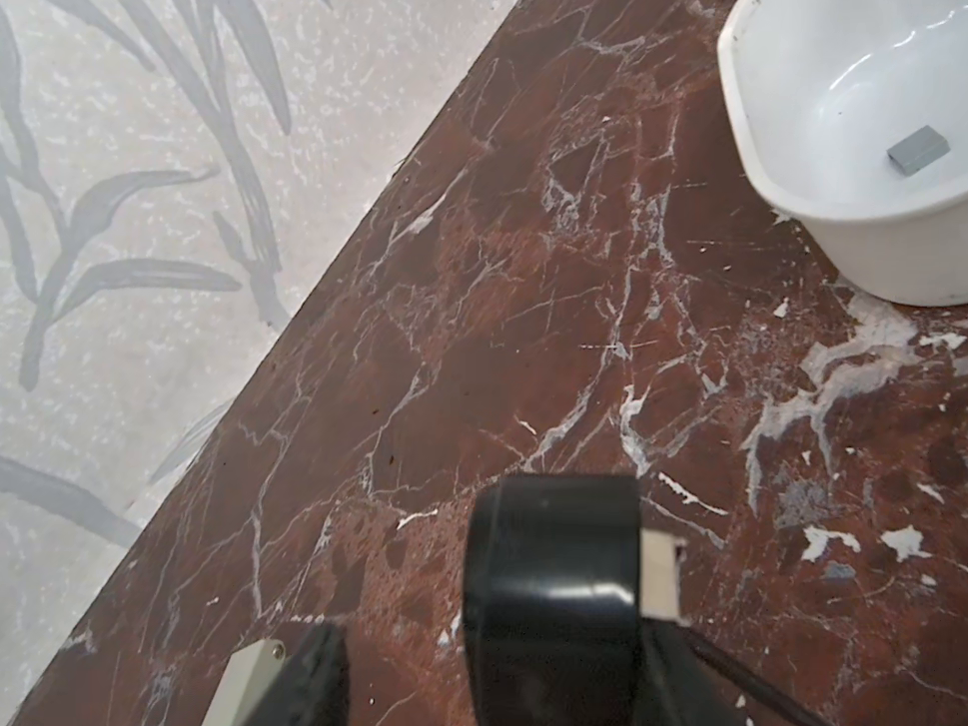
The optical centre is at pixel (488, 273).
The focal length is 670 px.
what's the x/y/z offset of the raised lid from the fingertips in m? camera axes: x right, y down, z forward (0.008, -0.017, -0.011)
